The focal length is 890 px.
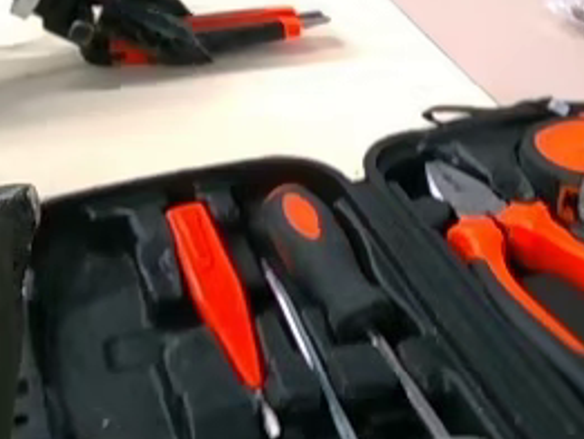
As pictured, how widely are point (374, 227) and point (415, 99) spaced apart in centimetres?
17.5

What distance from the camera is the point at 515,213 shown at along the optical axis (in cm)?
33.2

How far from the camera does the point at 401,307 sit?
0.964 ft

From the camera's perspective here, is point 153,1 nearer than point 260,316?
No

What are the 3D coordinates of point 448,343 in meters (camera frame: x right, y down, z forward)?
(0.048, 0.038, 0.277)

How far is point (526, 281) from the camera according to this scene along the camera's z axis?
311 mm

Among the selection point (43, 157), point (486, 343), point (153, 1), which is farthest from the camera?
point (153, 1)

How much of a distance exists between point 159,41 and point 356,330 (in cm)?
27.7

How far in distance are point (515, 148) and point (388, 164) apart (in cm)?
5.6

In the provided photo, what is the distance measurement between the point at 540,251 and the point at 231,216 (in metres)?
0.115

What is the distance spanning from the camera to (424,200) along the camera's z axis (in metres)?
0.346

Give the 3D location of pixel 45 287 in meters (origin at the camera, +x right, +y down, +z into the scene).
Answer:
(-0.091, 0.025, 0.326)

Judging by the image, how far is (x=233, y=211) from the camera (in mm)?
346

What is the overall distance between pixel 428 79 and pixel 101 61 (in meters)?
0.191

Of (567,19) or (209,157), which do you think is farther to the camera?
(567,19)

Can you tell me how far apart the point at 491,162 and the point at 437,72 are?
6.11 inches

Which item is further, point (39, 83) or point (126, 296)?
point (39, 83)

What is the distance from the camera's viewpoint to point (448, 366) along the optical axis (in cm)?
27.1

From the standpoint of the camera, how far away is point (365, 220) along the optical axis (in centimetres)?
33.3

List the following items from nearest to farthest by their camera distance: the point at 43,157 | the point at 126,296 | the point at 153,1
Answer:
1. the point at 126,296
2. the point at 43,157
3. the point at 153,1

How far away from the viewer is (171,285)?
0.312m

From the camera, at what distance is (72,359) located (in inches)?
11.76

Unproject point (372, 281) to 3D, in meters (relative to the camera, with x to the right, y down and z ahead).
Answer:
(0.028, 0.021, 0.312)
